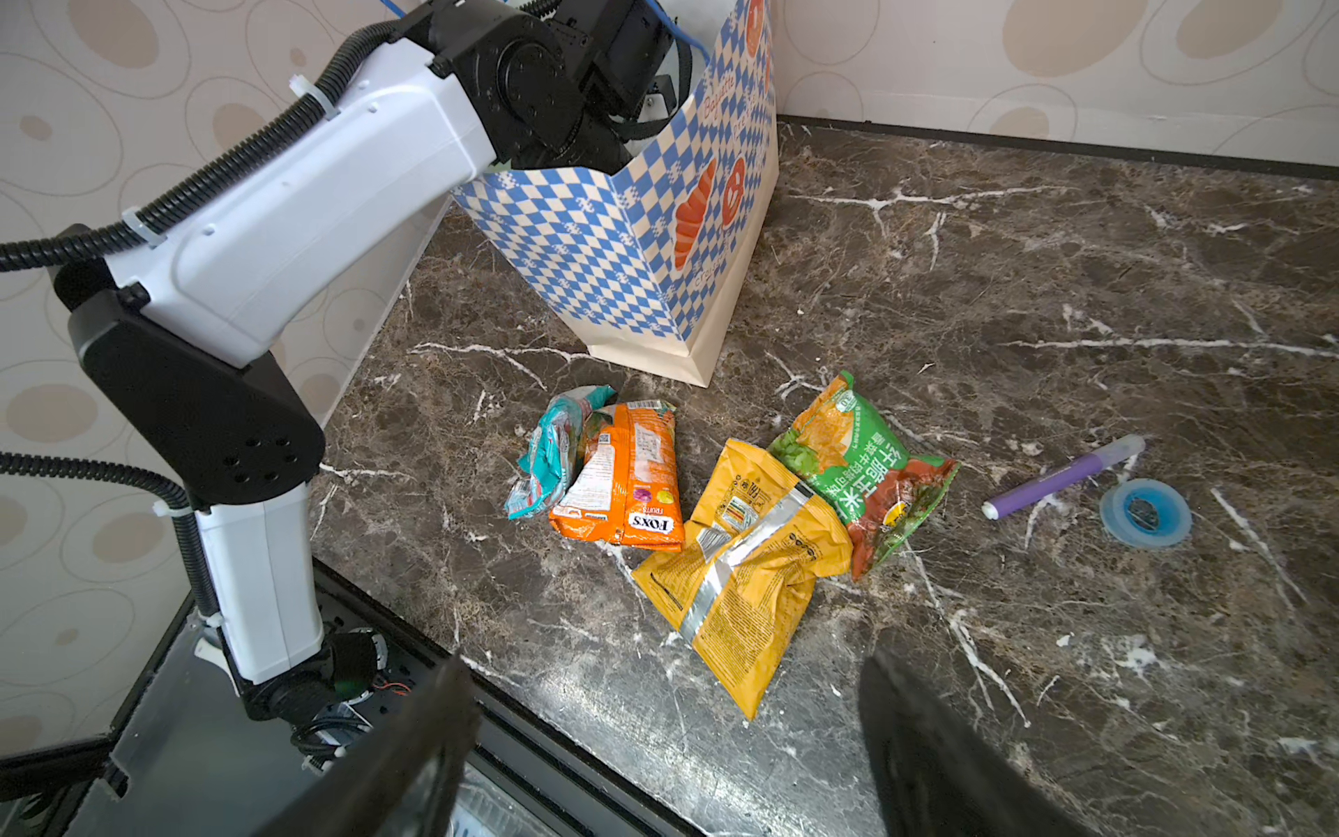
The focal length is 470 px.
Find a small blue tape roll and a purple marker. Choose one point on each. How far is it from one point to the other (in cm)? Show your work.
Small blue tape roll: at (1127, 527), depth ≈ 36.6 cm
Purple marker: at (1127, 446), depth ≈ 39.1 cm
Difference across the image ≈ 6.3 cm
Depth difference = 39.1 − 36.6 = 2.5 cm
Straight-line distance = √(difference across the image² + depth difference²) = √(6.3² + 2.5²) = 6.8 cm
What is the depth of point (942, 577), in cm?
40.6
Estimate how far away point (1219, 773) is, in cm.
32.7
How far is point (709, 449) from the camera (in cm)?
49.7
